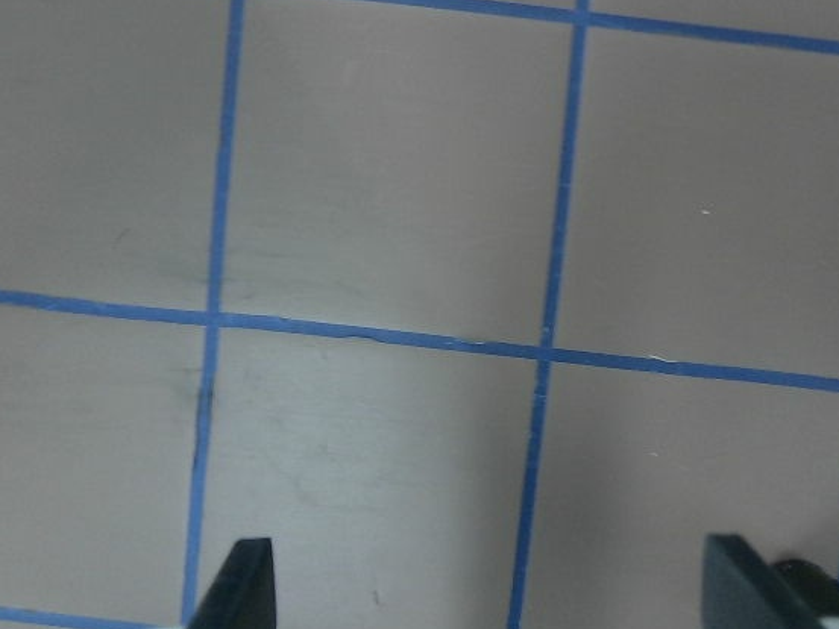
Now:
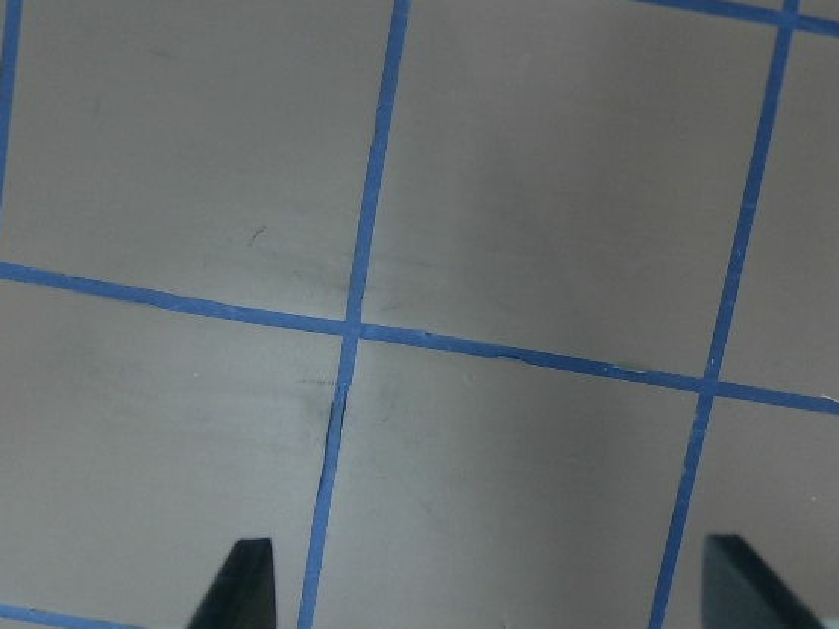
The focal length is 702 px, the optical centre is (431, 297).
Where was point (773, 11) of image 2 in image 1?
[567, 10]
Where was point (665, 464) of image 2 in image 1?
[512, 429]
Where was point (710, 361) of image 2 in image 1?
[544, 329]
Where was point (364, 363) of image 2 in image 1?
[226, 349]
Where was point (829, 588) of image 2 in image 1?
[678, 540]
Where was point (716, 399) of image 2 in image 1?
[553, 365]
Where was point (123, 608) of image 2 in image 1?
[16, 595]
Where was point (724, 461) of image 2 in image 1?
[566, 423]
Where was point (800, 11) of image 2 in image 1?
[591, 9]
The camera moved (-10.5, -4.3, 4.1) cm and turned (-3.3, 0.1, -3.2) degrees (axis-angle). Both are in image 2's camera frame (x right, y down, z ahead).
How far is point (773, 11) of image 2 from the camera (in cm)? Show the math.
Same point in image 1: (567, 10)
Lens distortion: small
Corrected for the turn = (567, 10) rotated by (3.3, -0.1, 3.2) degrees = (587, -30)
Disparity in x = 587 − 773 = -186 px
Pixels from centre = 587 − 431 = 156 px
Depth = (focal length × move right − pixels from centre × move ahead) ÷ disparity = (702 × (-10.5) − 156 × 4.1) ÷ (-186) = (-7371 − 639.6) ÷ (-186) = -8010.6 ÷ (-186) = 43.1 cm
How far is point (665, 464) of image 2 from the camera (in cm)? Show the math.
Same point in image 1: (512, 429)
Lens distortion: small
Corrected for the turn = (512, 429) rotated by (3.3, -0.1, 3.2) degrees = (504, 392)
Disparity in x = 504 − 665 = -161 px
Pixels from centre = 504 − 431 = 73 px
Depth = (focal length × move right − pixels from centre × move ahead) ÷ disparity = (702 × (-10.5) − 73 × 4.1) ÷ (-161) = (-7371 − 299.3) ÷ (-161) = -7670.3 ÷ (-161) = 47.6 cm
